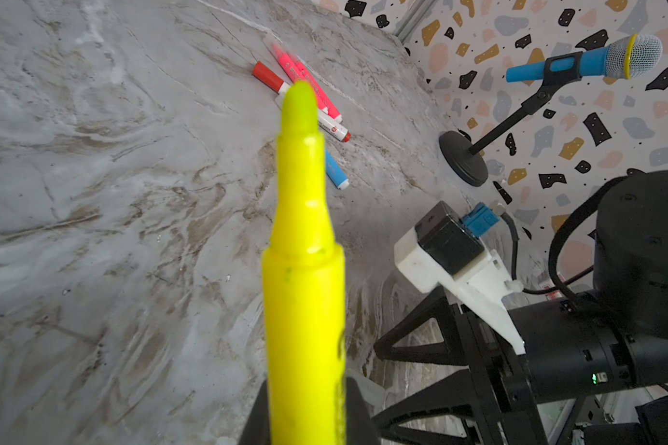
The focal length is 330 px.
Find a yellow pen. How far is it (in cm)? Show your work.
Pixel: (302, 257)
Edges: (263, 286), (344, 285)
Size in pixels = sqrt((344 - 263)**2 + (286 - 285)**2) = 81 px
True size ~ 1.3 cm
Distance from the camera = focal length * true size / size in pixels = 330 * 1.3 / 81 = 5.3 cm
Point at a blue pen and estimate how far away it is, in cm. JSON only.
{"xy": [335, 171], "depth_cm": 37.7}
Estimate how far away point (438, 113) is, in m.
0.67
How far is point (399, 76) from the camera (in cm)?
66.3
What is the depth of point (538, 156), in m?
0.65
